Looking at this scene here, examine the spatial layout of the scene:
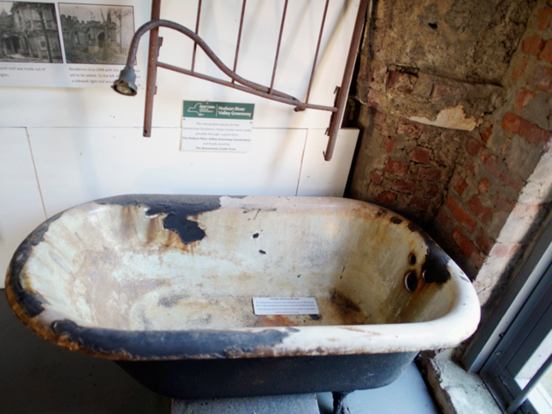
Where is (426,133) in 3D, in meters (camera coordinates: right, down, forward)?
(0.67, -0.32, 1.62)

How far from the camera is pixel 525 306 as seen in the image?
4.61 ft

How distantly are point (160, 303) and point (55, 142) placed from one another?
81 centimetres

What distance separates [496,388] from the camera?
1.53 meters

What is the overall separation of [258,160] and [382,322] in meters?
0.93

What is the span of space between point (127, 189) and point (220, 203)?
0.47 m

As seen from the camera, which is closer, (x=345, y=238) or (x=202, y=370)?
(x=202, y=370)

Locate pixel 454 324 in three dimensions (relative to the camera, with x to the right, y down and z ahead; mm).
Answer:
(529, 348, 1073)

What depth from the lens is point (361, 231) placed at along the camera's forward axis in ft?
5.54

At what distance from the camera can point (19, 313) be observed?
955mm

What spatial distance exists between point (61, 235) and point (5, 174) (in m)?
0.52

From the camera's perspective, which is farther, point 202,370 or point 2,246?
point 2,246

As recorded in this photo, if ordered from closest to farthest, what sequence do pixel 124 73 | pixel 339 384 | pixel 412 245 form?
pixel 124 73, pixel 339 384, pixel 412 245

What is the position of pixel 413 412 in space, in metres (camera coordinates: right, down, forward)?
(0.57, 0.85, 1.50)

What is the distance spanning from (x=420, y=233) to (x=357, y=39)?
0.83 meters

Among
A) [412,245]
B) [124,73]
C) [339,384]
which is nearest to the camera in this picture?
[124,73]

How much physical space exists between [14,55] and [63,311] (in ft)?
3.21

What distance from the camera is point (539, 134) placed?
3.87ft

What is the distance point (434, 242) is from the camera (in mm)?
1467

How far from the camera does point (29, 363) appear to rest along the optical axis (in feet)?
4.94

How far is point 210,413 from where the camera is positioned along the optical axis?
51.6 inches

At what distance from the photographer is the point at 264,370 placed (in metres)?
1.12

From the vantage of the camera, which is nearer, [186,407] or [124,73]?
[124,73]
